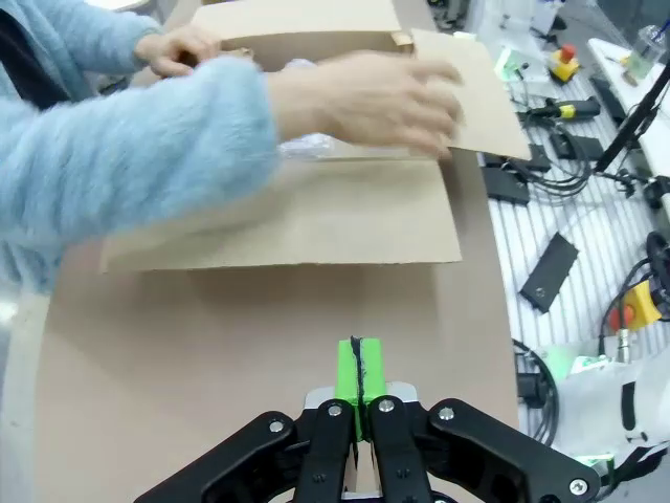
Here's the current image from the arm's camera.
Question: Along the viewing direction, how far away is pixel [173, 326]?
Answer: Somewhere near 40.7 cm.

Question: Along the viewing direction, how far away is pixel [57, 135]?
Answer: Somewhere near 22.8 cm.

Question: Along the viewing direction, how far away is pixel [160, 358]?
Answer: Somewhere near 39.0 cm.

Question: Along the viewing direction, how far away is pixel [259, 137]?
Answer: Somewhere near 25.6 cm.

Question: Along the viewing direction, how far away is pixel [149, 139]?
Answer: Somewhere near 23.4 cm.

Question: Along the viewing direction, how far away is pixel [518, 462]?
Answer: Somewhere near 7.3 cm.

